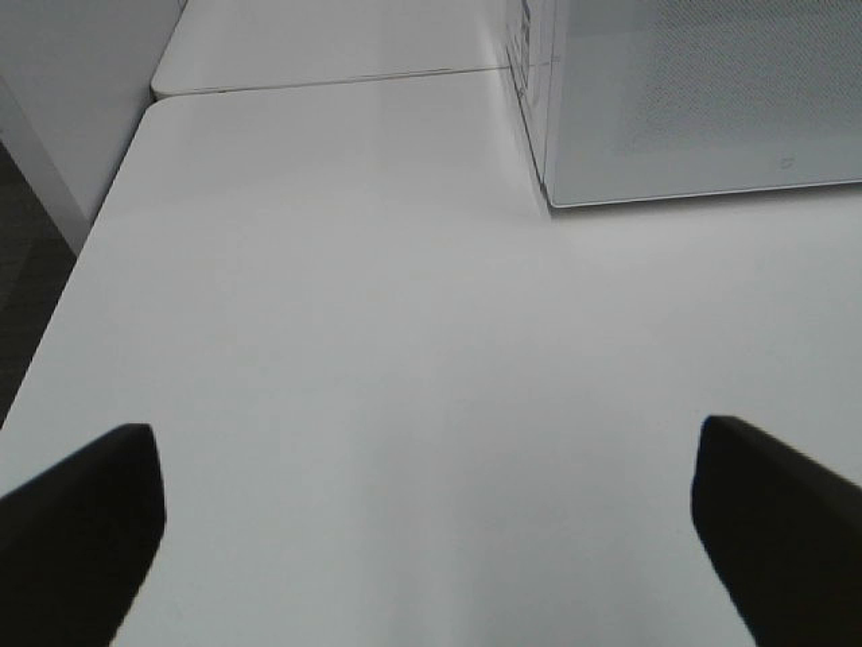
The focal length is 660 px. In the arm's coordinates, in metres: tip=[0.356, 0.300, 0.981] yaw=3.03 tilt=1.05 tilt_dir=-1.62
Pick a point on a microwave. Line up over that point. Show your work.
Microwave: pixel (651, 100)
Spot straight below the gripper: below the image
Error right in the image ≈ 0.132 m
Error up in the image ≈ 0.322 m
Image right, in the arm's axes = (cos(yaw), sin(yaw)) = (cos(3.03), sin(3.03)) = (-0.994, 0.111)
Image up, in the arm's axes = (-sin(yaw), cos(yaw)) = (-0.111, -0.994)
Move = error right * image right + error up * image up = 0.132 * (-0.994, 0.111) + 0.322 * (-0.111, -0.994) = (-0.167, -0.305) m
New position = tip + move = (0.356, 0.300) + (-0.167, -0.305) = (0.189, -0.005) m
Distance to move = sqrt((-0.167)^2 + (-0.305)^2) = 0.348 m
Lined up already (within 0.02 m)? 0.348 >= 0.02, so no
